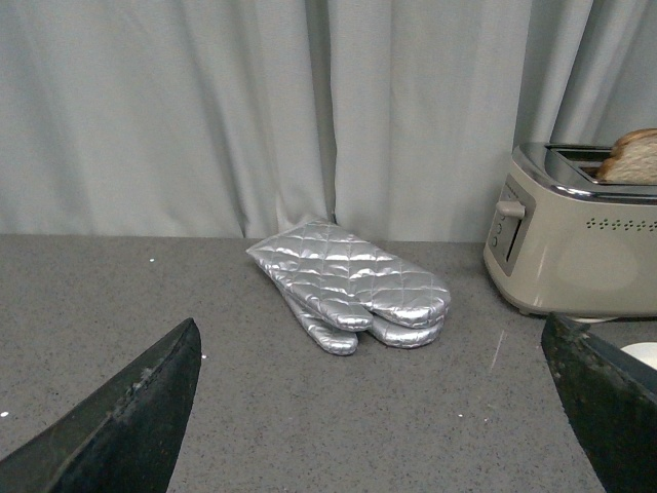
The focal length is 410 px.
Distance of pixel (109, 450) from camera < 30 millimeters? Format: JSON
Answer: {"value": false}
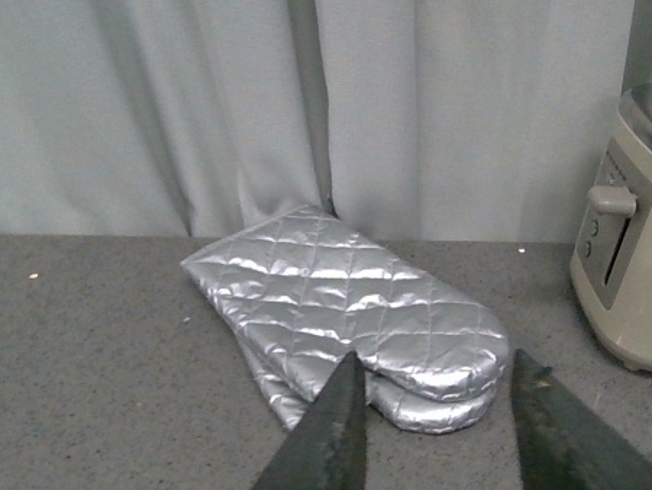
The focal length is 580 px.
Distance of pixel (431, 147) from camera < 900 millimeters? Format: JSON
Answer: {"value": true}
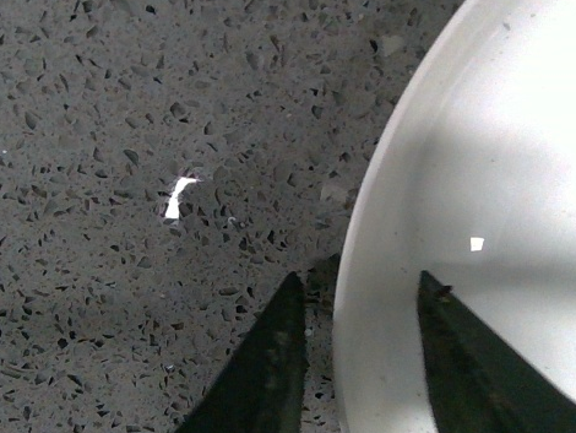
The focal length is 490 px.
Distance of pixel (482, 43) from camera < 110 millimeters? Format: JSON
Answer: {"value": true}
